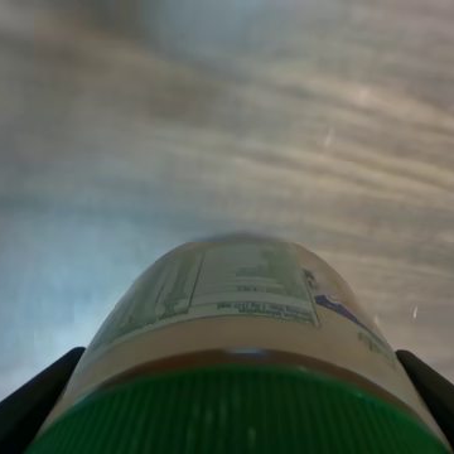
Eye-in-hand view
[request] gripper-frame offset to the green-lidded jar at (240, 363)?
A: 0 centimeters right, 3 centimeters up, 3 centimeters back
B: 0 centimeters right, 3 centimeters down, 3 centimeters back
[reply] A
